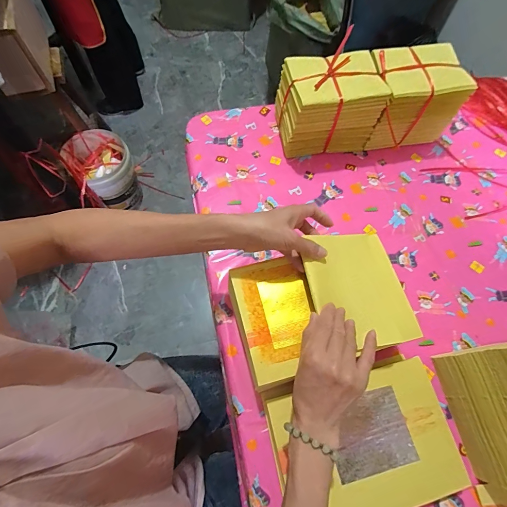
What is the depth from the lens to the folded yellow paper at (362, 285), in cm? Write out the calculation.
Edges: (329, 235), (381, 348)
Physical span parallel to the image plane ≈ 16.7 cm
Span in pixels = √((381 − 329)² + (348 − 235)²) = 124 px
Focal length ≈ 310 px
Distance from the camera = focal length × physical span / span in pixels = 310 × 16.7 / 124 = 41.8 cm
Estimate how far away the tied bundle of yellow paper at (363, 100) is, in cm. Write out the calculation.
Edges: (274, 104), (477, 85)
Physical span parallel to the image plane ≈ 39.6 cm
Span in pixels = √((477 − 274)² + (104 − 85)²) = 204 px
Distance from the camera = focal length × physical span / span in pixels = 310 × 39.6 / 204 = 60.2 cm
